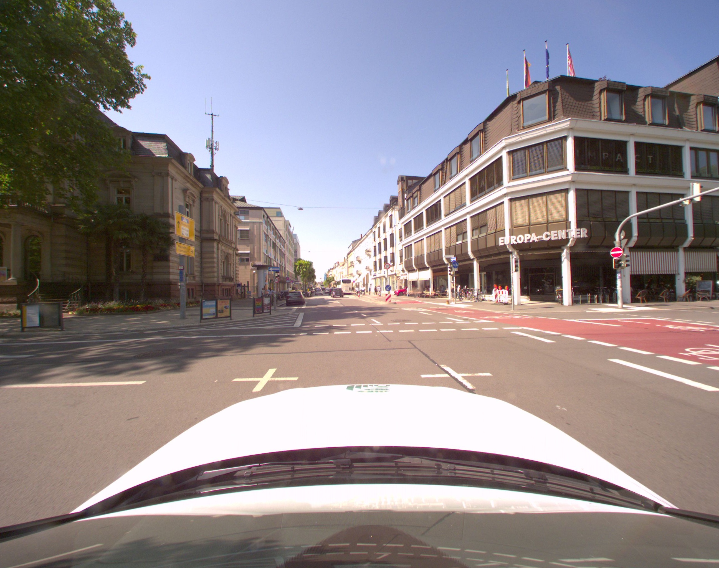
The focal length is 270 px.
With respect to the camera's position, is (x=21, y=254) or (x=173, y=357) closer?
(x=173, y=357)

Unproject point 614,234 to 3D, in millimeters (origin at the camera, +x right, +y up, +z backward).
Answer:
(15875, 3032, -17098)

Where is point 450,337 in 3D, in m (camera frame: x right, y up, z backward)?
(2.36, -1.50, -7.37)

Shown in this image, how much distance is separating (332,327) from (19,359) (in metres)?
7.54

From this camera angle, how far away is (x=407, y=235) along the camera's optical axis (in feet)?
128

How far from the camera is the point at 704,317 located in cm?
1074

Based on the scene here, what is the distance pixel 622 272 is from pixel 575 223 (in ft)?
18.3

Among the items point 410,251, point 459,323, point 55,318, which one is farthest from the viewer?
point 410,251

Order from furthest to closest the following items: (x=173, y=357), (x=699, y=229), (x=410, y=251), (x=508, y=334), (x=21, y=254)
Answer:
(x=410, y=251) > (x=699, y=229) > (x=21, y=254) > (x=508, y=334) > (x=173, y=357)

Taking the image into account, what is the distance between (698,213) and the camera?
1865cm

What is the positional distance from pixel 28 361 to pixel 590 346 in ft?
40.5

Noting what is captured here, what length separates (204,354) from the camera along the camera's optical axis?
6.05 metres

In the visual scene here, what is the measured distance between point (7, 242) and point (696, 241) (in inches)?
1855

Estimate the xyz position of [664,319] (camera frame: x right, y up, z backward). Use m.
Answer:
(11.65, -1.42, -10.45)

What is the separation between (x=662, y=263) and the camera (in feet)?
60.7

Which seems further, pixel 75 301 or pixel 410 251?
pixel 410 251

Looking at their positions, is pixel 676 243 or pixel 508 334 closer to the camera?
pixel 508 334

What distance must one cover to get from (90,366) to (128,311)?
565 inches

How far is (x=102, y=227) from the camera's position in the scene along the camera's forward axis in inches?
669

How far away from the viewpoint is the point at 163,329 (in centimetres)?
1099

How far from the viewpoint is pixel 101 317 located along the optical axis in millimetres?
15096

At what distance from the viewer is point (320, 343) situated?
707cm

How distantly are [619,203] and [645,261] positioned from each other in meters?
4.52
